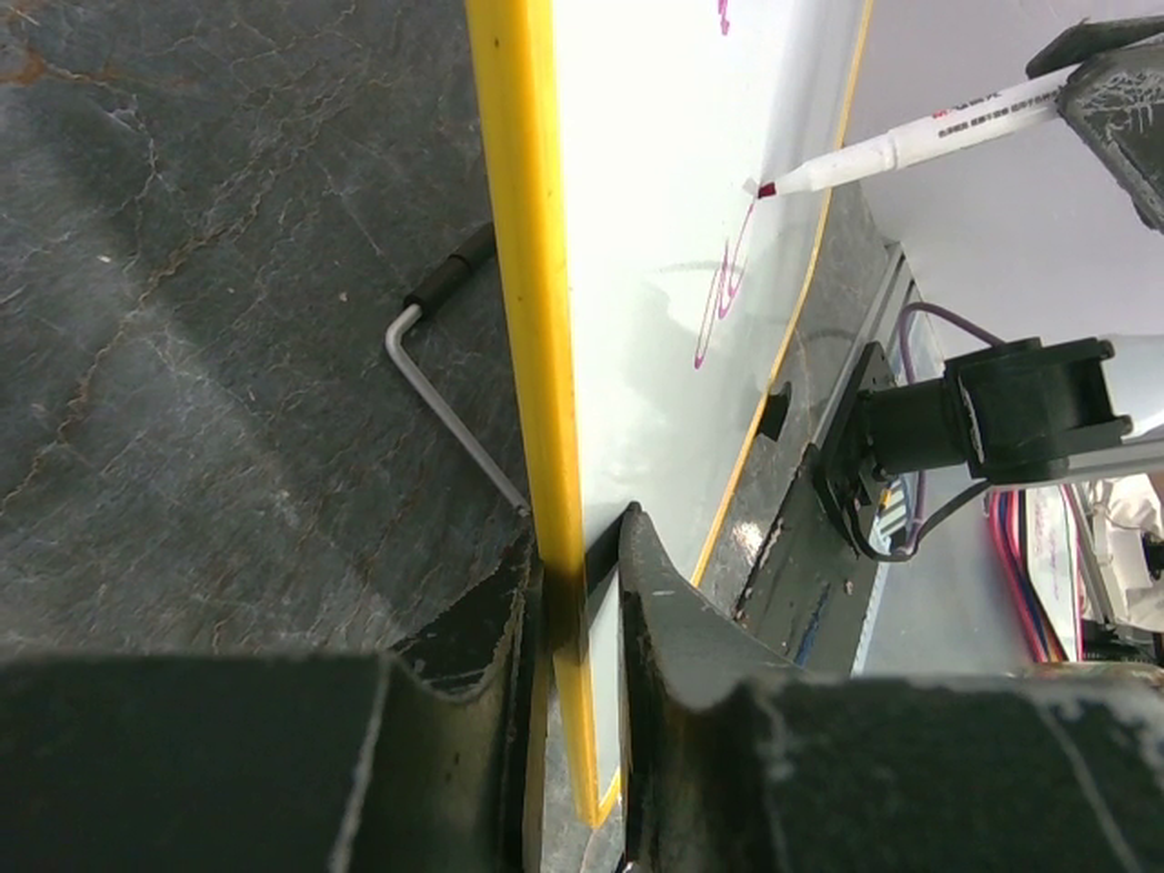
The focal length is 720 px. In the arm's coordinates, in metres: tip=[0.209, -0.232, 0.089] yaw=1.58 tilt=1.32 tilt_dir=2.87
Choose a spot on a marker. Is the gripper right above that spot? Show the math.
Marker: at (1021, 108)
Spot straight below the gripper: (369, 573)
Offset right in the image ≈ 0.057 m
Offset up in the image ≈ 0.094 m
Image right, in the arm's axes = (cos(yaw), sin(yaw)) = (cos(1.58), sin(1.58)) = (-0.009, 1.000)
Image up, in the arm's axes = (-sin(yaw), cos(yaw)) = (-1.000, -0.009)
Move = offset right × image right + offset up × image up = 0.057 × (-0.009, 1.000) + 0.094 × (-1.000, -0.009) = (-0.095, 0.056) m
Goal = tip + move = (0.209, -0.232) + (-0.095, 0.056) = (0.114, -0.176) m
Distance to move = √((-0.095)² + 0.056²) = 0.110 m
Lined up (within 0.02 m)? 0.110 ≥ 0.02, so no
